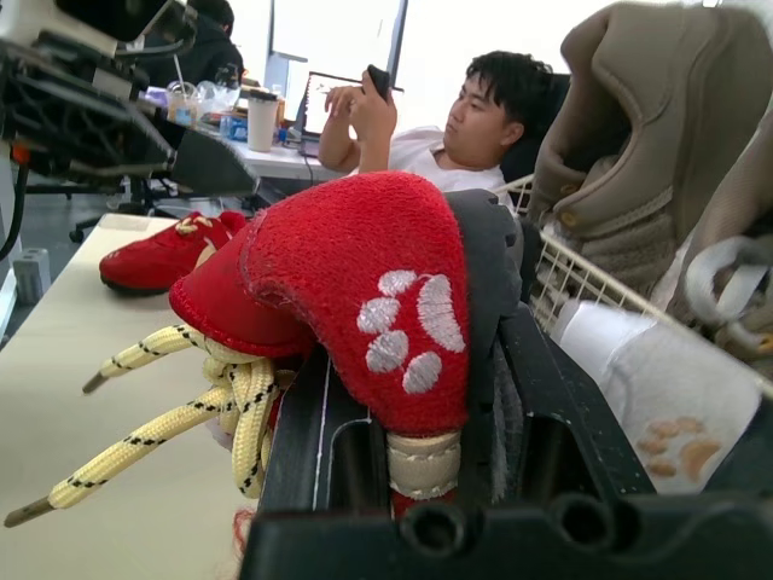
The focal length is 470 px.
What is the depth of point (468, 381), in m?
0.072
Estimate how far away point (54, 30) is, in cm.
20.0
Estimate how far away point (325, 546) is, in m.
0.055
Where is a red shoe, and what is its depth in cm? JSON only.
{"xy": [146, 266], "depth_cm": 46.3}
